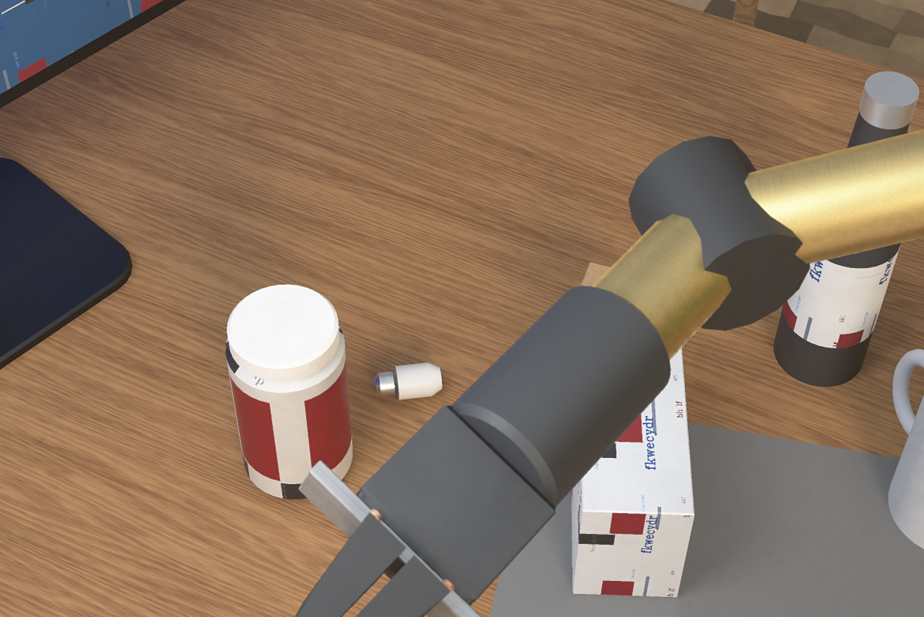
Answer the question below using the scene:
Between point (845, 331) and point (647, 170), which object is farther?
point (845, 331)

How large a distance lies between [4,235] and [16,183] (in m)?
0.053

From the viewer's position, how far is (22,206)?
3.684 ft

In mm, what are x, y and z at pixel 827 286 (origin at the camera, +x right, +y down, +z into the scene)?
(225, -14, 964)

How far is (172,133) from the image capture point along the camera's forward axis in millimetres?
1189

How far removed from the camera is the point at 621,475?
0.877 meters

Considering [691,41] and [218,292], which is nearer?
[218,292]

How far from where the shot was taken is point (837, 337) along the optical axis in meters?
0.995

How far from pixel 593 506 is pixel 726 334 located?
0.243 meters

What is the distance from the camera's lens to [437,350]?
1051 mm

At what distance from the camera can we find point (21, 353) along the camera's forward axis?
104.1 cm

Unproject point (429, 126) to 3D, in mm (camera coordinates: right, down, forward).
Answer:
(-25, -139, 1197)

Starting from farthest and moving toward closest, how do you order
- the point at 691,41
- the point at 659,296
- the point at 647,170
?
1. the point at 691,41
2. the point at 647,170
3. the point at 659,296

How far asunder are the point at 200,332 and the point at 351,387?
0.376 ft

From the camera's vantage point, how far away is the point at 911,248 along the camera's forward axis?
1.116m

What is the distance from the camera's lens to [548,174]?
3.816 feet

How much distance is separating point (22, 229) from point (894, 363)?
2.000 feet

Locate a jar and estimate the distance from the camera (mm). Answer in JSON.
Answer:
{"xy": [289, 387], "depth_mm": 884}
